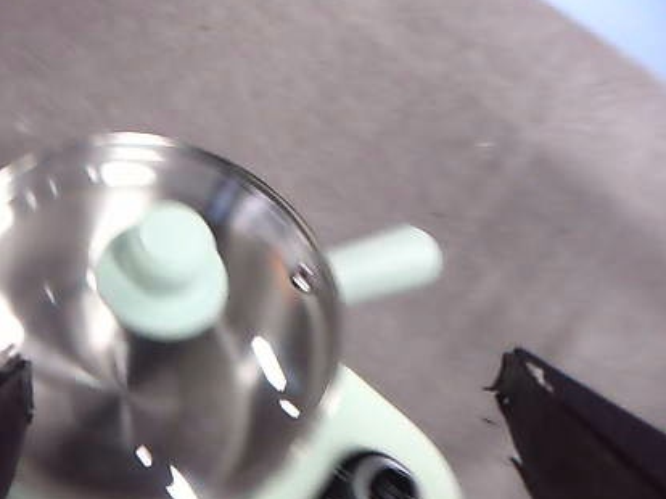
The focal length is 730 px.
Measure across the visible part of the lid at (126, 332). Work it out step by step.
Physical size ≈ 15.5 cm
Edges: (47, 492), (215, 156)
Apparent size = √((215 − 47)² + (492 − 156)²) = 376 px
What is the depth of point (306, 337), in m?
0.300
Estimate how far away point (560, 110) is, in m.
0.685
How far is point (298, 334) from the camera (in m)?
0.301
